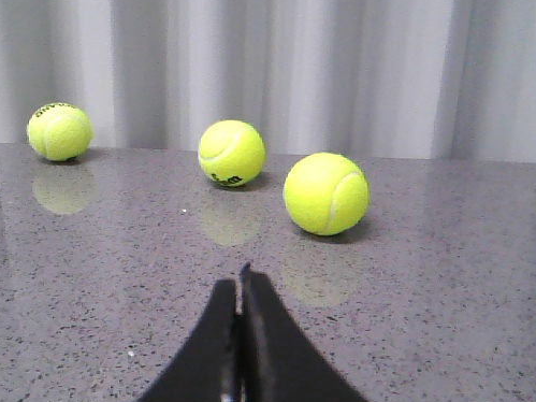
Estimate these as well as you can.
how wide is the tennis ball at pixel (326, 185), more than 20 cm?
Nope
